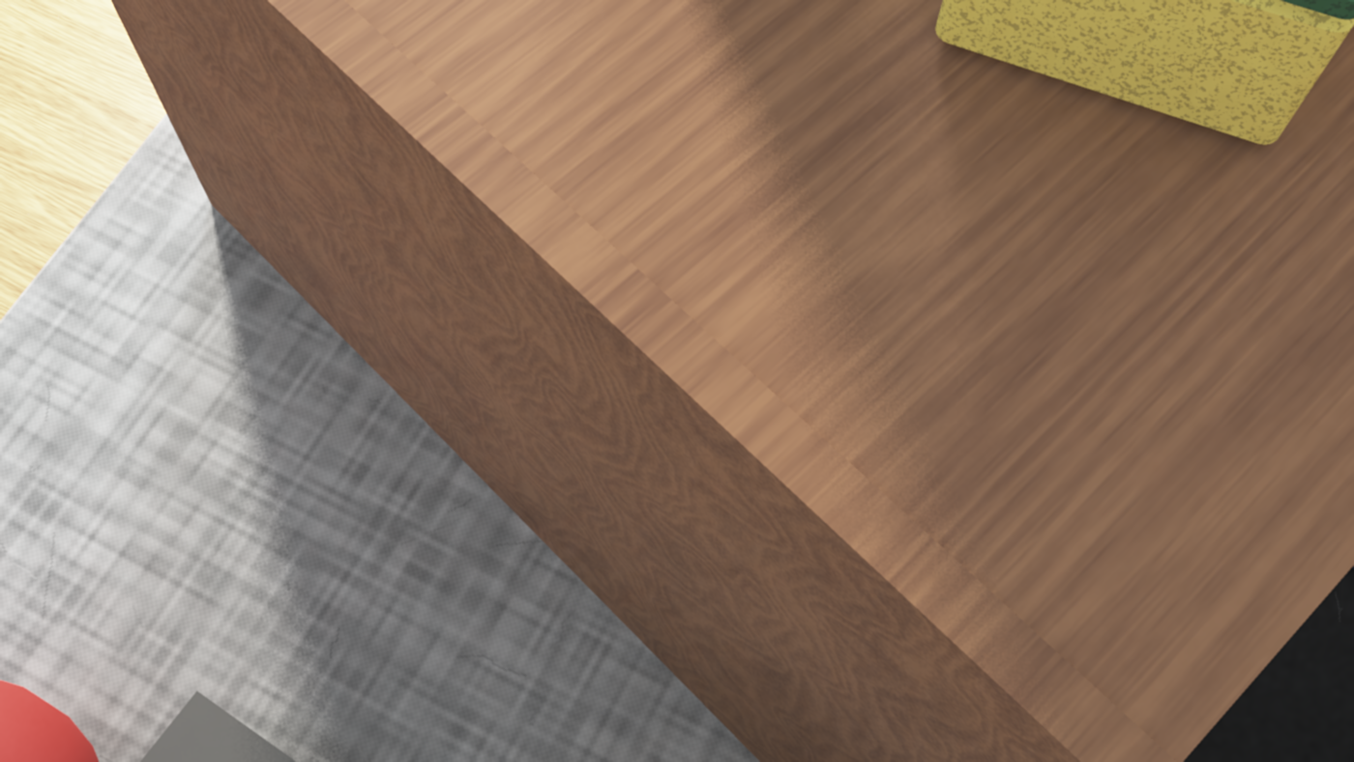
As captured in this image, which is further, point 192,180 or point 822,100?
point 192,180

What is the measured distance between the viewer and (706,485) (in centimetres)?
26.0

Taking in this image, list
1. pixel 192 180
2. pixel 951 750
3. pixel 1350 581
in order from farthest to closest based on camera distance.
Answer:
pixel 192 180 > pixel 1350 581 > pixel 951 750

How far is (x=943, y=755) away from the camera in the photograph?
0.855ft

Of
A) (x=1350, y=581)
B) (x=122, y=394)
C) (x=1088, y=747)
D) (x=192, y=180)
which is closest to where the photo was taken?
(x=1088, y=747)

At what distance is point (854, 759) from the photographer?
0.309 meters

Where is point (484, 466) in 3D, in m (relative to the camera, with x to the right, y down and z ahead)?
(-0.051, 0.022, 0.399)

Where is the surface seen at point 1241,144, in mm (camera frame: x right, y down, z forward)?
(96, -40, 258)

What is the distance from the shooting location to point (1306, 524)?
0.751 feet

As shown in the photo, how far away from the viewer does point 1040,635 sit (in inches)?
8.70

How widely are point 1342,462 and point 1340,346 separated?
20mm

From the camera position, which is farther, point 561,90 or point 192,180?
point 192,180

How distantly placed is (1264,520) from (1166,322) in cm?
3.5

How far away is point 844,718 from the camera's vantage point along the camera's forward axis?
0.294 metres

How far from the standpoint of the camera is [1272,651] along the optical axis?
0.724 ft

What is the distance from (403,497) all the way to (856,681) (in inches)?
6.98

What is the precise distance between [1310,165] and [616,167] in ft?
0.383

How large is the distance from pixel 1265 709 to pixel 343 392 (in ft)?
0.839

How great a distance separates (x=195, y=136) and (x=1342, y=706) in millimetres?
326

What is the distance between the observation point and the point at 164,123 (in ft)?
1.510

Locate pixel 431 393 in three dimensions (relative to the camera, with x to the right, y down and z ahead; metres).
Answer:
(-0.062, 0.003, 0.387)

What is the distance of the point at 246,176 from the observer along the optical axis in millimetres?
382
